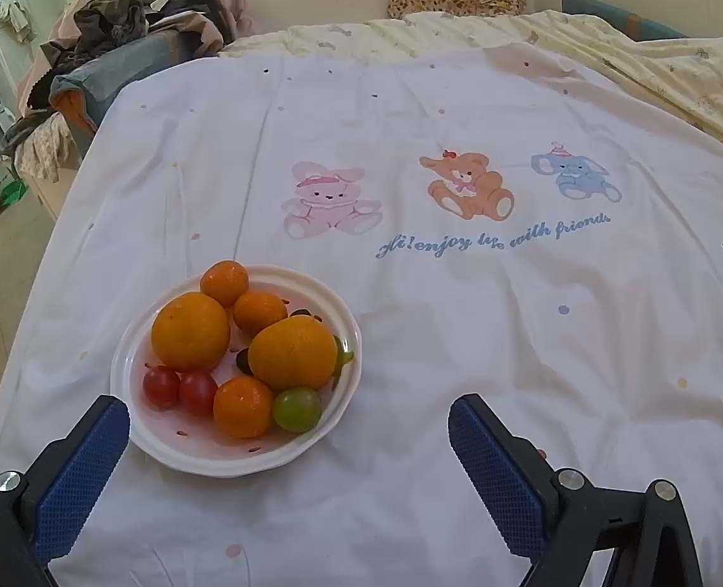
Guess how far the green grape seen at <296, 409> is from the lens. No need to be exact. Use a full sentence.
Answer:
The range from the camera to the green grape seen at <296, 409> is 23cm.
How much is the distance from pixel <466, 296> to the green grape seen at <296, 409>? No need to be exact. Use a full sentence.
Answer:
The straight-line distance between pixel <466, 296> and the green grape seen at <296, 409> is 17cm.
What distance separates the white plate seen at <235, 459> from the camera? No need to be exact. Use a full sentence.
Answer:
The scene depth at the white plate seen at <235, 459> is 23cm.
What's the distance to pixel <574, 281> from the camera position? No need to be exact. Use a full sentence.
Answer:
Relative to the camera, pixel <574, 281> sits at a depth of 32cm.
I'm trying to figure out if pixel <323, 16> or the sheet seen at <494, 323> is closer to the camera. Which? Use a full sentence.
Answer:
In this photo, of pixel <323, 16> and the sheet seen at <494, 323>, the one closer to the camera is the sheet seen at <494, 323>.
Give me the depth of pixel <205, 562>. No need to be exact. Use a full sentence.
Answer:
The estimated depth of pixel <205, 562> from the camera is 18cm.
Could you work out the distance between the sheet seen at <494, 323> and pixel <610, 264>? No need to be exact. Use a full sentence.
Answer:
The segment joining the sheet seen at <494, 323> and pixel <610, 264> has a length of 15cm.
